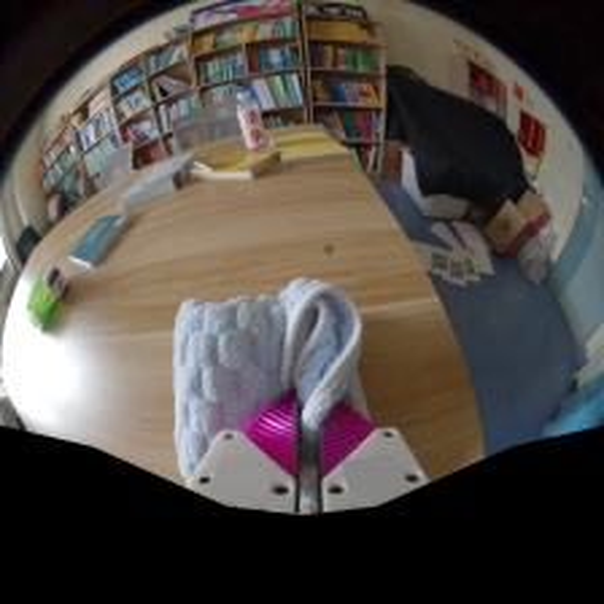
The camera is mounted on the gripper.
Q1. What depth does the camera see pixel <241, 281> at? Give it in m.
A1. 0.307 m

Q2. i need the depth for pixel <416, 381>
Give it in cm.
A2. 21.3 cm

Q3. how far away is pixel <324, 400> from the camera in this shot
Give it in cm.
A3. 12.0 cm

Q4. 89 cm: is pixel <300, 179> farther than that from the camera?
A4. no

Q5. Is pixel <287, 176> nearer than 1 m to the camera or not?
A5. yes

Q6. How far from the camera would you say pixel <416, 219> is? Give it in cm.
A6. 148.7 cm

